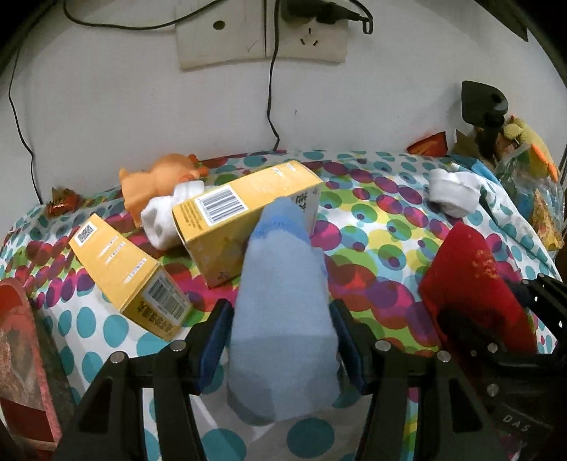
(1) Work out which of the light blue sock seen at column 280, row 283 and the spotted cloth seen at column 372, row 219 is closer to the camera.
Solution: The light blue sock.
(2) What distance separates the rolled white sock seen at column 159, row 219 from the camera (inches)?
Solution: 4.9 inches.
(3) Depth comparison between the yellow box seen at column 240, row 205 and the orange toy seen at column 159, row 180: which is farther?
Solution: The orange toy.
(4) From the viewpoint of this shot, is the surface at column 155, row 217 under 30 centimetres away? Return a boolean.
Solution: True
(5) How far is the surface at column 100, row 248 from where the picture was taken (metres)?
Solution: 0.092 metres.
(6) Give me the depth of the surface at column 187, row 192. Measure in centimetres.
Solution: 12.7 centimetres.
